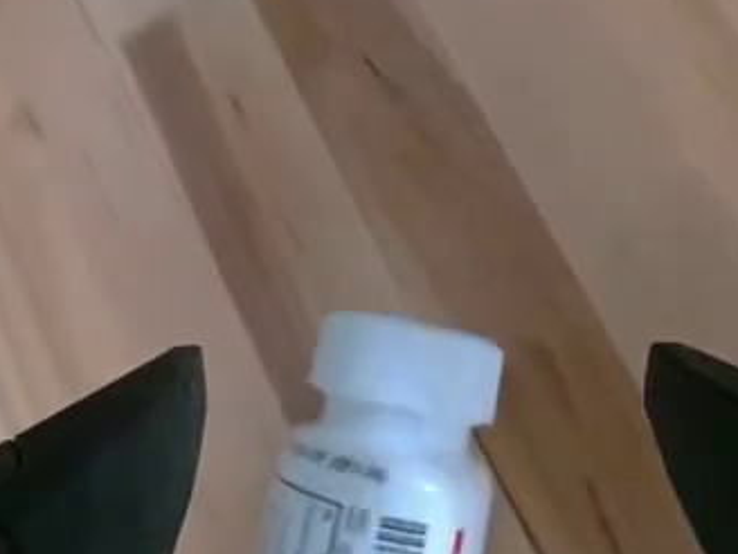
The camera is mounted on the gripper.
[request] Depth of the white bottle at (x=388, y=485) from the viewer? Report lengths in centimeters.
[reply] 14.4 centimeters
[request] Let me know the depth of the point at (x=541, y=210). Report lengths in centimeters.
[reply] 19.7 centimeters
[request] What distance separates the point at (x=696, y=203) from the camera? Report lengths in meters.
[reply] 0.191 meters
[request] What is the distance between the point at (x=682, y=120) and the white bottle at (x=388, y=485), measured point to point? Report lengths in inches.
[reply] 5.0 inches
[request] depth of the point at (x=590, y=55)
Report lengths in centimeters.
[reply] 20.1 centimeters
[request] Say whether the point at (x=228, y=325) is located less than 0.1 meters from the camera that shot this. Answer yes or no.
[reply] no
